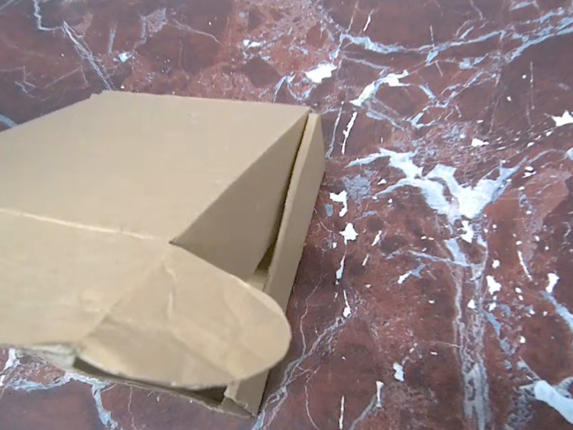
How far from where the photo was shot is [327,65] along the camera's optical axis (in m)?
0.348

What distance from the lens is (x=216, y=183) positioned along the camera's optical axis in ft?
0.581

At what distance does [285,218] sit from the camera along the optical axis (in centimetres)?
23.5

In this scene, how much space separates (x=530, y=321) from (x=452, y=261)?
48 mm

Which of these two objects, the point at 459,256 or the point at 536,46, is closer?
the point at 459,256

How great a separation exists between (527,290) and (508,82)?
0.438ft

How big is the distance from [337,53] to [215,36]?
0.344ft

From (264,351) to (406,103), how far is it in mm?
244

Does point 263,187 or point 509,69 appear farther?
point 509,69

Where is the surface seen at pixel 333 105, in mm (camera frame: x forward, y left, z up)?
(329, -30, 69)

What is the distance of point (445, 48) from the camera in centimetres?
33.4

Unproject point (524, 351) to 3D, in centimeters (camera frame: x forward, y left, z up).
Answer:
(23.3, -11.8, -6.6)

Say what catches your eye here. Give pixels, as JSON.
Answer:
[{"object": "lid", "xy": [60, 187]}]

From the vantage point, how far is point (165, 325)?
109mm

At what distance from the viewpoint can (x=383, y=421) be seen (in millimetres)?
228

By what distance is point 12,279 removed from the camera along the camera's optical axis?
0.392 feet

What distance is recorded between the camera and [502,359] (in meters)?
0.233

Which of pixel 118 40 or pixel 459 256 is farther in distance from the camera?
pixel 118 40
